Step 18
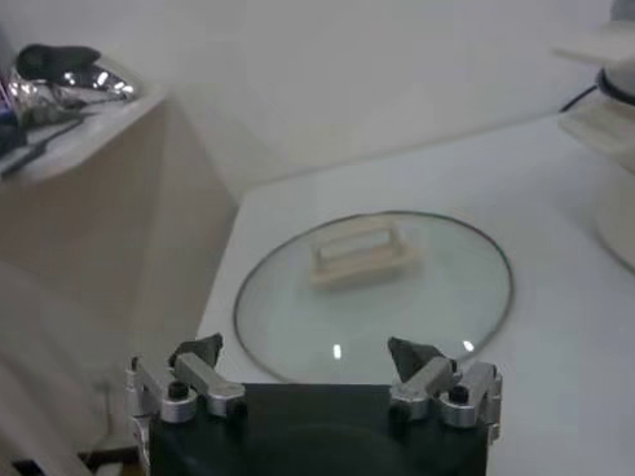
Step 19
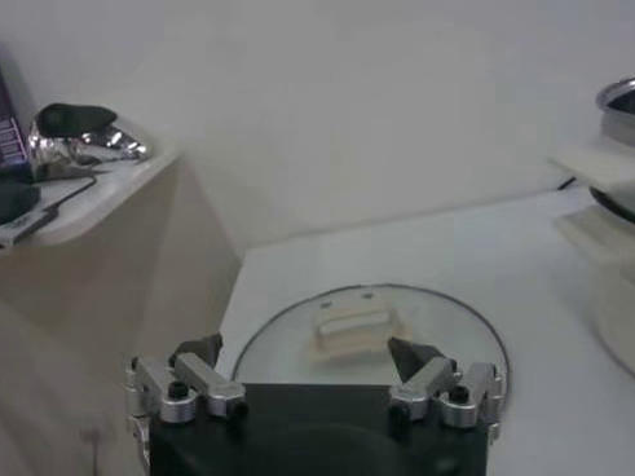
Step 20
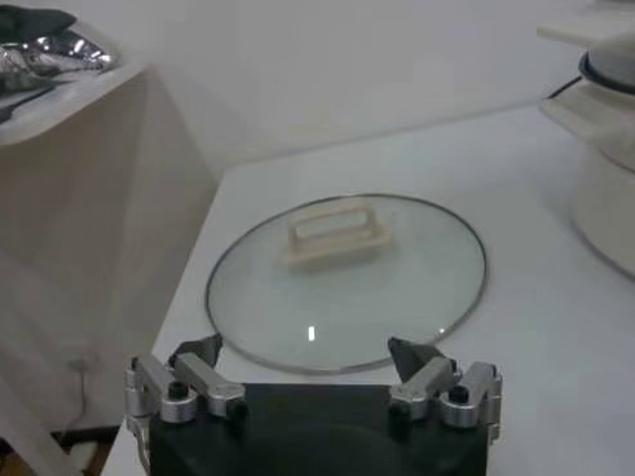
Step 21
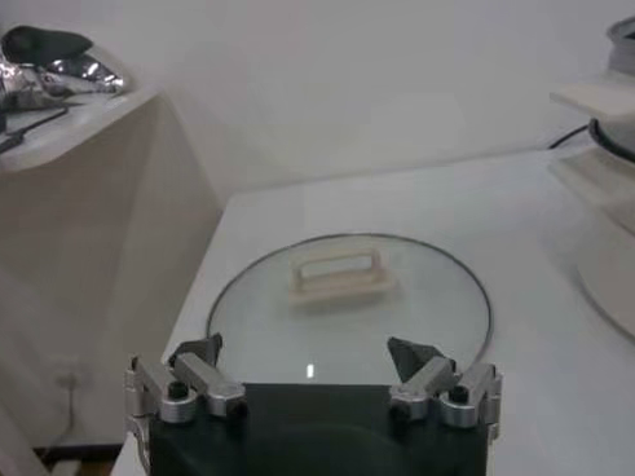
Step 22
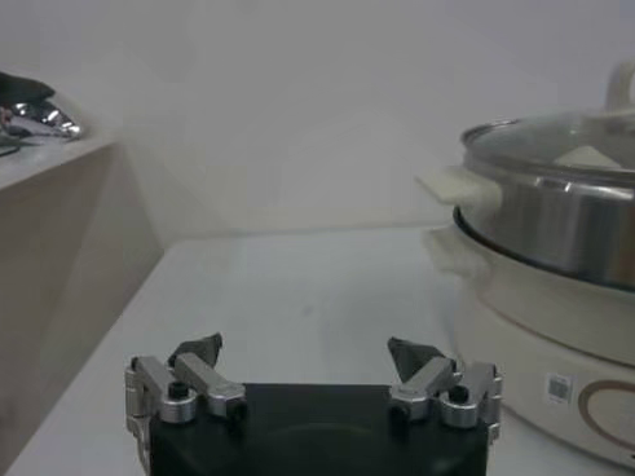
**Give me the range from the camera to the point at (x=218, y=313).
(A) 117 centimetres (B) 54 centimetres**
B

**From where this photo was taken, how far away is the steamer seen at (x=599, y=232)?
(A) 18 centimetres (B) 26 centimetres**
B

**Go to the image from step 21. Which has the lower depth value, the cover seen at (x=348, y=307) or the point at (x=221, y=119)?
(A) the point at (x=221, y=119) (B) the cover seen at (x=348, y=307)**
B

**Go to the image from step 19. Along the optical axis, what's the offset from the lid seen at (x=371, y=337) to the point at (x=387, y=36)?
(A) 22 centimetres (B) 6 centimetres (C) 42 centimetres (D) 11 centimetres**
A

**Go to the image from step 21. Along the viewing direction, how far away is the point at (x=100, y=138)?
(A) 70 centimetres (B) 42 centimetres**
A

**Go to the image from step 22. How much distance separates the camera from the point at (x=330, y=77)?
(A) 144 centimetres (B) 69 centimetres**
B

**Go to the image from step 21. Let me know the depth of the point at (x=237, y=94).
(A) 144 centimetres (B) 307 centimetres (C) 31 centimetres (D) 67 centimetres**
D

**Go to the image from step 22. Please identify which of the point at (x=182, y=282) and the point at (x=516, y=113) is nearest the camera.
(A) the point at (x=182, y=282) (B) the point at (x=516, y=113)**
A

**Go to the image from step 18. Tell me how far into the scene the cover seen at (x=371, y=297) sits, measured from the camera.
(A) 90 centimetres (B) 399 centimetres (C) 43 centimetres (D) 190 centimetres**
C

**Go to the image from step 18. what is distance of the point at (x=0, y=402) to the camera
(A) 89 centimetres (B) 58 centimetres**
A

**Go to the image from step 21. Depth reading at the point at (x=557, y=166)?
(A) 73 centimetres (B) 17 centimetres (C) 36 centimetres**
C

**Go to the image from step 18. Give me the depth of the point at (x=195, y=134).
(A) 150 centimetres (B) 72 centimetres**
B

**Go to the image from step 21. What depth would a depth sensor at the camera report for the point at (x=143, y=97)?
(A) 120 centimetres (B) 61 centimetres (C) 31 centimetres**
B

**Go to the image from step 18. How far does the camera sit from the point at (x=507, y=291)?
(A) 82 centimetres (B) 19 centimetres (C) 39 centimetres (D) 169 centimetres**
C

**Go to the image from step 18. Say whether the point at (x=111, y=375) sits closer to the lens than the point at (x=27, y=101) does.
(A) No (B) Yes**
A

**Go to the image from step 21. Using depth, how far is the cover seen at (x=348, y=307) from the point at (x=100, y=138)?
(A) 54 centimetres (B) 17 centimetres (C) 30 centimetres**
A

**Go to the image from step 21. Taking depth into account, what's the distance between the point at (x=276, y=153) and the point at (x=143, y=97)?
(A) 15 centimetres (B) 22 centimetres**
B

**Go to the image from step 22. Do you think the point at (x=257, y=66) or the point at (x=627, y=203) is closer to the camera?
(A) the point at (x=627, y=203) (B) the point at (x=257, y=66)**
A

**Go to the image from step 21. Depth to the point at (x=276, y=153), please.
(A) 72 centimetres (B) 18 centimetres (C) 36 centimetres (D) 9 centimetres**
A

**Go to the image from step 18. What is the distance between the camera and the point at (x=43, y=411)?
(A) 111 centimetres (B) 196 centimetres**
A

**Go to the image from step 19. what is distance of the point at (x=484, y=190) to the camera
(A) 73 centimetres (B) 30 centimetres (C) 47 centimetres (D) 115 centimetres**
A

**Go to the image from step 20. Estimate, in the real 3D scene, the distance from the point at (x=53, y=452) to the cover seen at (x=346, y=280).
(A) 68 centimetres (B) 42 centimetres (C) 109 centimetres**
C

